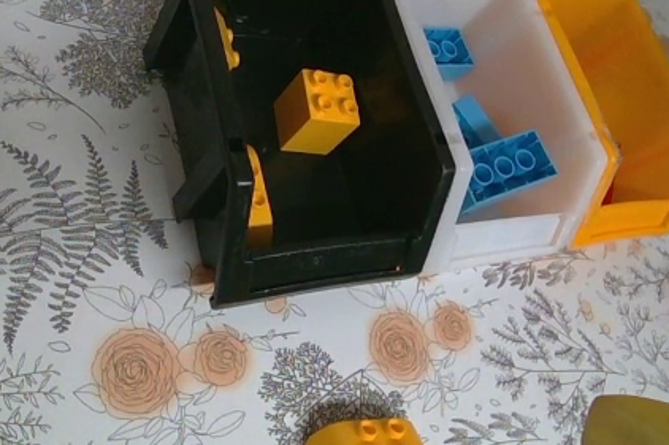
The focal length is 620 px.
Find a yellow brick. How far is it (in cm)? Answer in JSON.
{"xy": [316, 106], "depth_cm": 33.1}
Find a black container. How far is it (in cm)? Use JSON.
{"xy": [306, 2], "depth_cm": 36.2}
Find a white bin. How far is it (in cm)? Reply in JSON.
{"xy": [520, 83], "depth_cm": 39.8}
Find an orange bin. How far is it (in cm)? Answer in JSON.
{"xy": [647, 122], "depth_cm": 44.5}
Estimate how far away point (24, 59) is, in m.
0.318
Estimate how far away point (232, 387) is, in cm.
29.6
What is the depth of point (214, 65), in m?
0.267
